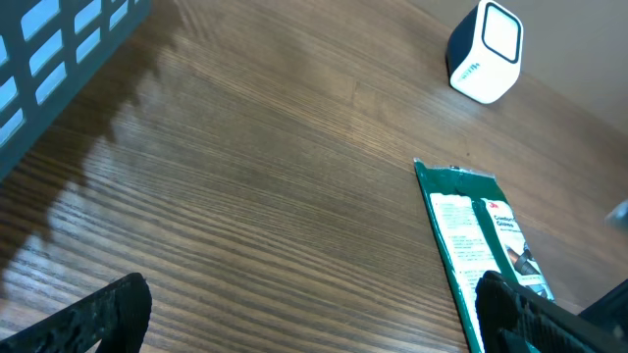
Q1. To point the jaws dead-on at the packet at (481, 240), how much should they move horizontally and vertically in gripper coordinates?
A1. 17.7 cm to the right, 13.6 cm down

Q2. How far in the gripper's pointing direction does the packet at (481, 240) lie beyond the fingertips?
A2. 20.2 cm

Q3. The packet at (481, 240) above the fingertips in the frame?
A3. yes

